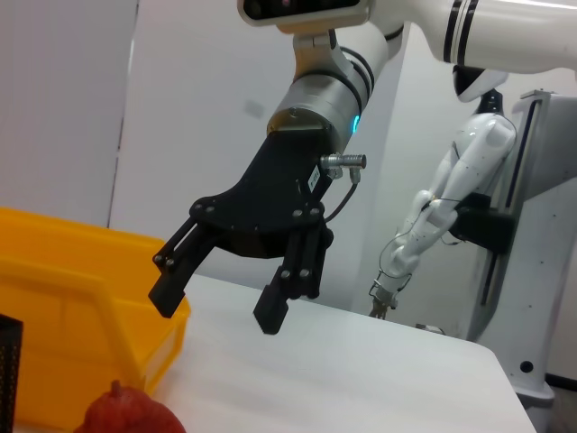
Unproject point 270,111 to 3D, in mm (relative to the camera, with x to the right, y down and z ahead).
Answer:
(-19, -163, 829)

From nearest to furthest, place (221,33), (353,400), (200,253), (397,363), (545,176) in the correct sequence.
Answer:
(200,253), (353,400), (397,363), (221,33), (545,176)

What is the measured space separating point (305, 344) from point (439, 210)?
4.331 ft

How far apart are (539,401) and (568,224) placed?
0.63 meters

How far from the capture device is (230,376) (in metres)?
0.52

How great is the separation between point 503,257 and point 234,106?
1.44 metres

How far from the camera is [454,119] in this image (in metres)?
2.46

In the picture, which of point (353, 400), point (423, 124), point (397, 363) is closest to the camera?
point (353, 400)

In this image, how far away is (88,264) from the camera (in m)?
0.49

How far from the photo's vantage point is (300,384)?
0.53 m

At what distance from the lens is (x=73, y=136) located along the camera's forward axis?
746 millimetres

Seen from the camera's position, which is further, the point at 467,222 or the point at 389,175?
the point at 389,175

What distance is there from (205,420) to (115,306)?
13.6cm

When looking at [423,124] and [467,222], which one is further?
[423,124]

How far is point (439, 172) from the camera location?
205.8cm

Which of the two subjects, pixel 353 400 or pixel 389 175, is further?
pixel 389 175

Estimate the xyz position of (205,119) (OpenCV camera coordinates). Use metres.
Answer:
(-0.119, -0.153, 0.844)

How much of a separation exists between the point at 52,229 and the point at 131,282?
0.08 m

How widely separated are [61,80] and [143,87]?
17.2 centimetres

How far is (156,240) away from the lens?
1.619 ft

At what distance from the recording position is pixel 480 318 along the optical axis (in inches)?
79.64

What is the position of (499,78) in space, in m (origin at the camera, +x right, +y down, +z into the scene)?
(0.761, -0.498, 1.953)

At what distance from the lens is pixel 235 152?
0.84m
